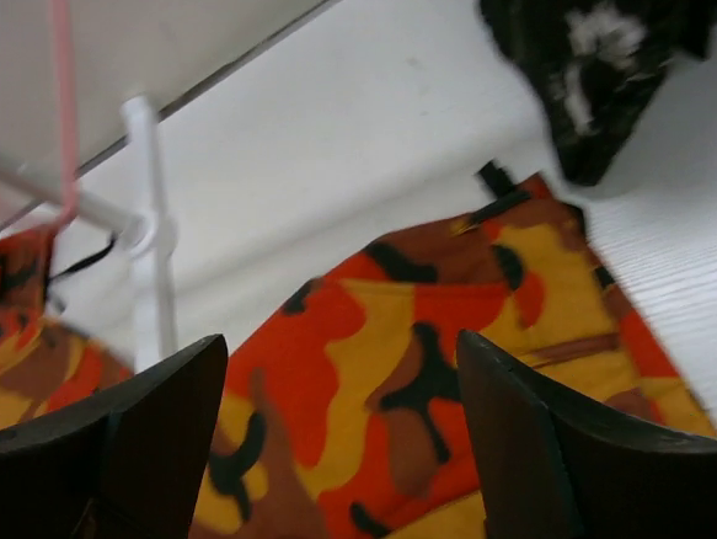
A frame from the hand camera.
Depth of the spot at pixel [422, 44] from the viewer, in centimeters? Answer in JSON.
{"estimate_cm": 40.3}
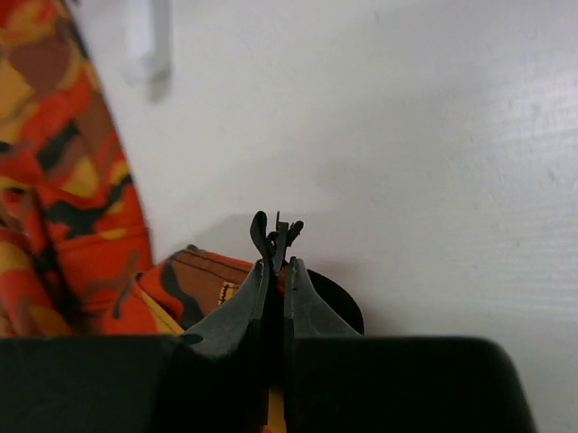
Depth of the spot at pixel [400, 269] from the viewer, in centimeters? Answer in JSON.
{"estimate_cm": 19.5}
